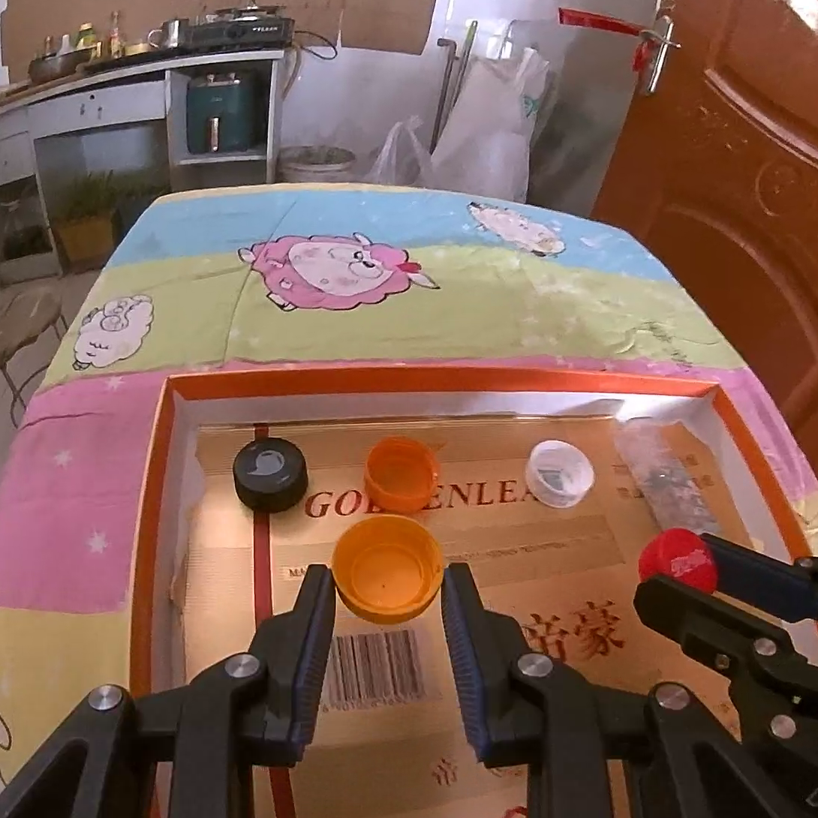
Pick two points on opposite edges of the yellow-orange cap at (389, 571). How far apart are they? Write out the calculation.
True size: about 3.0 cm
Endpoints: (371, 516), (406, 621)
Size in the image = sqrt((406 - 371)^2 + (621 - 516)^2) = 111 px
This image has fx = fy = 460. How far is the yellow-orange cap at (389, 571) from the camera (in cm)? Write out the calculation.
Depth = focal length * true size / size in the image = 460 * 3.0 / 111 = 12.4 cm
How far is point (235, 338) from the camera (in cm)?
23.8
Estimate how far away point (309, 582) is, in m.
0.109
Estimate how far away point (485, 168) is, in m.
1.084
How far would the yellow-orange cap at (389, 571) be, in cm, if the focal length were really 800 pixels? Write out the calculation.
Depth = focal length * true size / size in the image = 800 * 3.0 / 111 = 21.6 cm
